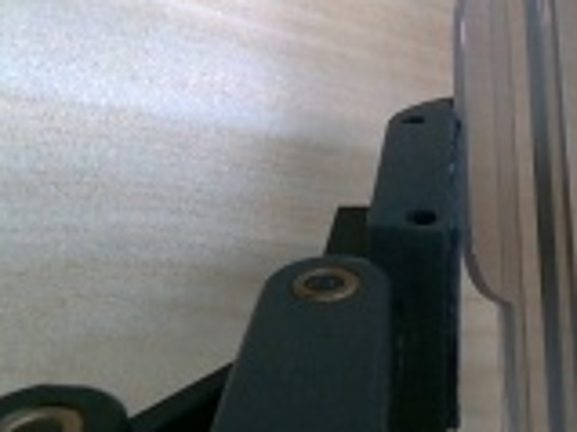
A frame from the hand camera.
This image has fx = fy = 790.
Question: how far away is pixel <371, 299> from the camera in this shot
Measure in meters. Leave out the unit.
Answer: 0.072

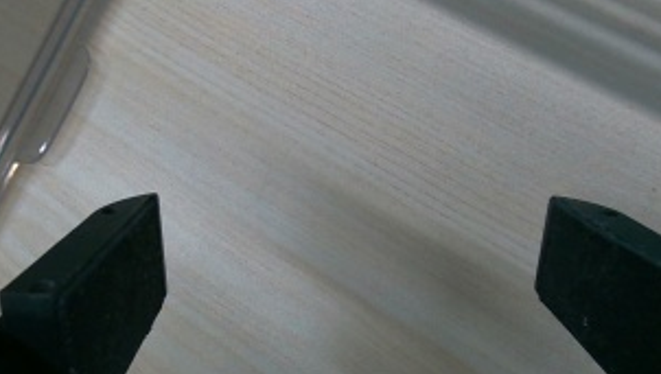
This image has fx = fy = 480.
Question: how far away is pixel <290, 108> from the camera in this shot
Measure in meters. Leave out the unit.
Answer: 0.142

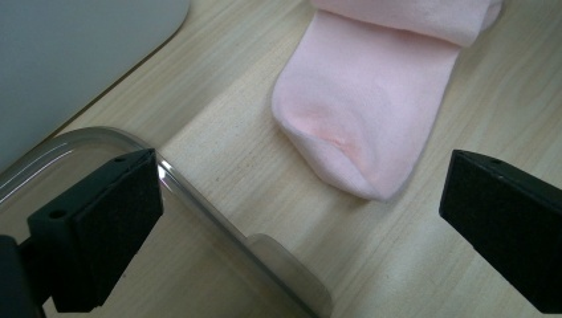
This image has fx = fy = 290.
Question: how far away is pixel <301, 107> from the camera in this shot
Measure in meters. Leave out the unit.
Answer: 0.148

